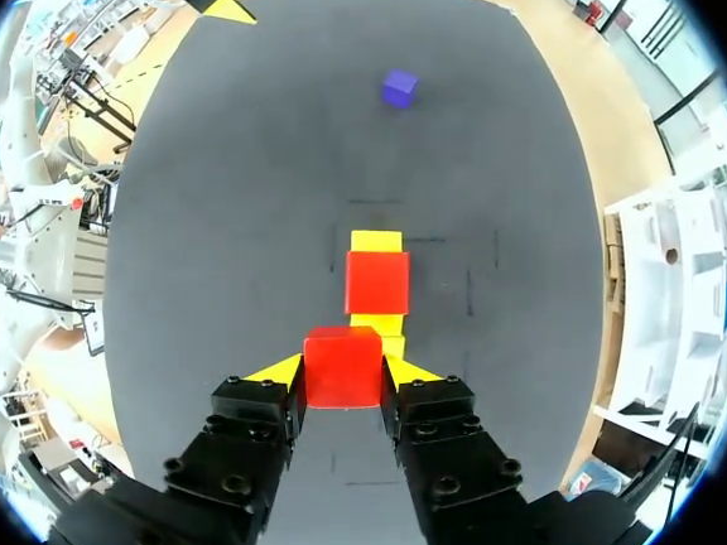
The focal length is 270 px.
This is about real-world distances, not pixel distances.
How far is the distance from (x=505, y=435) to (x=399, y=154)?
337 mm

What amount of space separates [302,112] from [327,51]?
0.396 ft

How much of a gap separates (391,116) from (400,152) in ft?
0.16

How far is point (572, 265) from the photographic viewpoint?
0.25 m

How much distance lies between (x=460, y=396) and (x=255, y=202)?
0.25m

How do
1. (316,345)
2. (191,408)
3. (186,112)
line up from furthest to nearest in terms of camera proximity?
(186,112) > (191,408) > (316,345)

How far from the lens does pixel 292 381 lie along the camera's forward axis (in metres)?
0.08

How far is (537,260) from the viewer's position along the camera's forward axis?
0.25 m

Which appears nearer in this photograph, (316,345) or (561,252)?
(316,345)

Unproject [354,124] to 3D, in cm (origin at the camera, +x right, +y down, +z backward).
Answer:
(-0.9, -16.0, -25.7)

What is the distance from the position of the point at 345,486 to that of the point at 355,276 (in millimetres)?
262

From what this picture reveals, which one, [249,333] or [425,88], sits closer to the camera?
[249,333]

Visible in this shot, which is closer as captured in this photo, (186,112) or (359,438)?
(359,438)

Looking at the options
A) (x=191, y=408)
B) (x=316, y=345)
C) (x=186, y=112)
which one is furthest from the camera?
(x=186, y=112)

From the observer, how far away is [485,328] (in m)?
0.24

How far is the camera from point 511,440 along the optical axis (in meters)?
0.23

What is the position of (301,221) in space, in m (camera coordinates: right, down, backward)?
(-0.060, -0.049, -0.248)

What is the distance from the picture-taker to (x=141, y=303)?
0.788 feet

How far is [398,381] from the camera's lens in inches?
3.32

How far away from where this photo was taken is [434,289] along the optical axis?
0.803 feet

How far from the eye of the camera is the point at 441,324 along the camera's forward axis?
0.24 metres

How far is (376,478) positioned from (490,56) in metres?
0.58

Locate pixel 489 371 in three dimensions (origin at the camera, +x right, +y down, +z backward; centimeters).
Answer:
(12.9, 10.3, -23.9)
